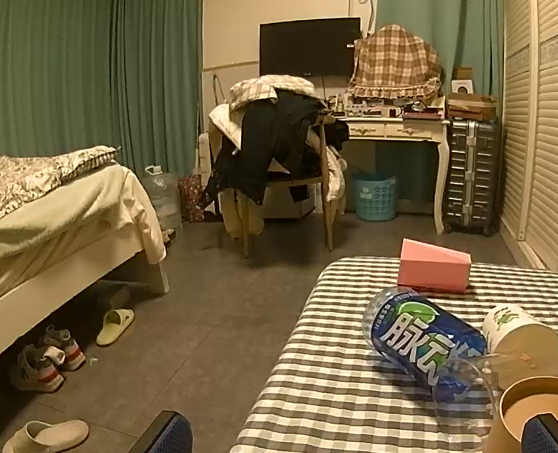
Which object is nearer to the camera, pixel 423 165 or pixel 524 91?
pixel 524 91

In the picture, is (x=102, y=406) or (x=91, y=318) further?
(x=91, y=318)

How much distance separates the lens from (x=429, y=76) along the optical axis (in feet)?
7.80

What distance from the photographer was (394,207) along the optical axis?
2.64 m

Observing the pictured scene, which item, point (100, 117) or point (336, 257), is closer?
point (336, 257)

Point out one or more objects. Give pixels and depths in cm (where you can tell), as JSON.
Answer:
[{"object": "blue plastic bottle", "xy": [423, 343], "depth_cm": 29.9}, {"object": "pink box", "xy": [432, 265], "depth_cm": 48.6}, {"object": "clear glass", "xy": [469, 397]}, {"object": "white paper cup", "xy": [526, 340], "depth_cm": 27.7}]

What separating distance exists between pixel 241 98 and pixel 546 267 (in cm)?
150.2

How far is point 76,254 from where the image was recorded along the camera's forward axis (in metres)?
1.27

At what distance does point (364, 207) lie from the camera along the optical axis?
2623 mm

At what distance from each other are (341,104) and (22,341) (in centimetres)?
220.4

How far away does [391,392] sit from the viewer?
31.6 cm

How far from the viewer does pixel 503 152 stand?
232.2cm

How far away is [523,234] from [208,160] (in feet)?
7.19

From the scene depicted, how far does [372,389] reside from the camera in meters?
0.32

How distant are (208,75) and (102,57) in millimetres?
1077

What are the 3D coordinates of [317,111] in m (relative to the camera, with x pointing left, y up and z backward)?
(-0.155, 0.523, -1.763)

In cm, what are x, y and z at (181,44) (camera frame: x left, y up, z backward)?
(86.5, 154.8, -310.1)

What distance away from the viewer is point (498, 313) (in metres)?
0.34
